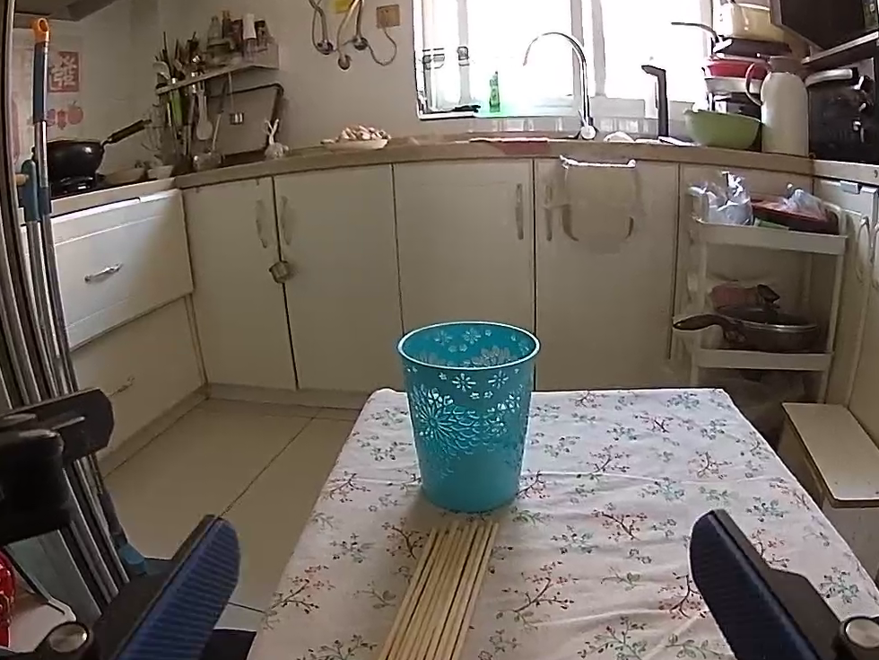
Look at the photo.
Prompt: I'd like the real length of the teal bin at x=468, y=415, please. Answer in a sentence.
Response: It's 19.6 cm long.

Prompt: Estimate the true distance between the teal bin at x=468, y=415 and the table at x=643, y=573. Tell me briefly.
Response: Just about 20.4 cm.

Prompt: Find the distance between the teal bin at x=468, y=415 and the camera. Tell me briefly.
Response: Around 47.9 cm.

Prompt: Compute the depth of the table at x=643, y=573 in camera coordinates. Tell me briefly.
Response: About 42.5 cm.

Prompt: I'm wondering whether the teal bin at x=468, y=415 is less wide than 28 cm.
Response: yes

